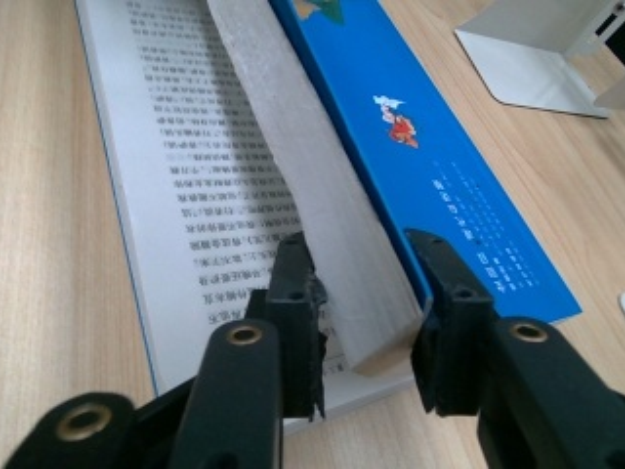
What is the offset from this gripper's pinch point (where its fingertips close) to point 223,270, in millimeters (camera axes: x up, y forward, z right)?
(-7, 44, -44)

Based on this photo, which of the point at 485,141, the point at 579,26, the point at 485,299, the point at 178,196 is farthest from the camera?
the point at 579,26

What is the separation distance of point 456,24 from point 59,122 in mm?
317

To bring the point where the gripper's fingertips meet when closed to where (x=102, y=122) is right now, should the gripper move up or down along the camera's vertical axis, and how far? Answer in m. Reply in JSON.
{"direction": "up", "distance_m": 0.055}

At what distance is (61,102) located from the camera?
0.185 meters

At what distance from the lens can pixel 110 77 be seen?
0.193 metres

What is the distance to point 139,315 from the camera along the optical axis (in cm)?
14.7

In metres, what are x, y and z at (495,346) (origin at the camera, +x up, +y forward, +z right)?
(-0.018, 0.069, 0.030)

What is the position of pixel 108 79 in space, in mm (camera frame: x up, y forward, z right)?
(70, 192, -91)

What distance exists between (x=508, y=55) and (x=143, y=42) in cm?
29.4

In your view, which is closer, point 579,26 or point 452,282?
point 452,282

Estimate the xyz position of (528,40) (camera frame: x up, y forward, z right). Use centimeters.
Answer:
(17.4, 37.3, 19.4)

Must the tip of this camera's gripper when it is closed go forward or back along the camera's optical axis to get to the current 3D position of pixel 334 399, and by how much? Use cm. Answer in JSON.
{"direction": "forward", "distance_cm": 3.9}

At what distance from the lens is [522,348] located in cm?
6.5

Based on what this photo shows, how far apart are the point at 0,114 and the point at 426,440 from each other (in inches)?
8.24

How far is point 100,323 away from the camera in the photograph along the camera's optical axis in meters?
0.142

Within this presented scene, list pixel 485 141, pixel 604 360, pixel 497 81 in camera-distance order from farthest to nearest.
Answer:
1. pixel 497 81
2. pixel 485 141
3. pixel 604 360

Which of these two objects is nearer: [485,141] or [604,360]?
[604,360]

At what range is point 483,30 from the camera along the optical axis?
13.86 inches

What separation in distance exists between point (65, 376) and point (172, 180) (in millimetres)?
80

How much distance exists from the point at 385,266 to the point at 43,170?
0.144 meters

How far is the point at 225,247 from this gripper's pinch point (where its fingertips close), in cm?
6.9

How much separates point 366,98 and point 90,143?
12.2 centimetres

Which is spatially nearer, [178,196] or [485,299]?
[485,299]

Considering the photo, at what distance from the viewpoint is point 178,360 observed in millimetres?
122

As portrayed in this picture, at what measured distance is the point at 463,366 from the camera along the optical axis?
77 mm

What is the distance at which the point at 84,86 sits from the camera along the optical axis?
0.194m
